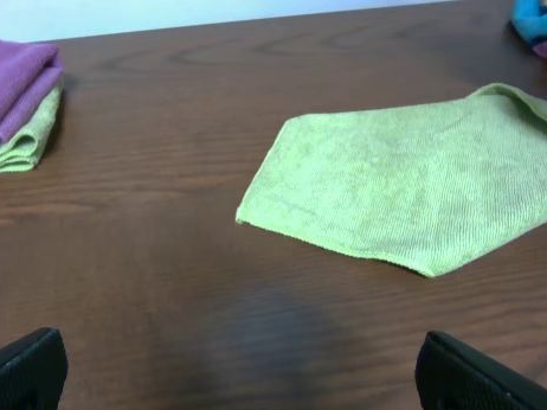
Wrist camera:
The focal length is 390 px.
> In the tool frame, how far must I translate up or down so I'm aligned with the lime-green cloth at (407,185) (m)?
Down 0.048 metres
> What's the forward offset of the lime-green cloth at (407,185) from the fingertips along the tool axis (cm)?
Approx. 23.1 centimetres
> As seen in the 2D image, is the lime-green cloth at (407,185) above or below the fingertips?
Above
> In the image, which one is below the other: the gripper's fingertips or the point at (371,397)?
The point at (371,397)
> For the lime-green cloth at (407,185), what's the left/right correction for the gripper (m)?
Right 0.143 metres
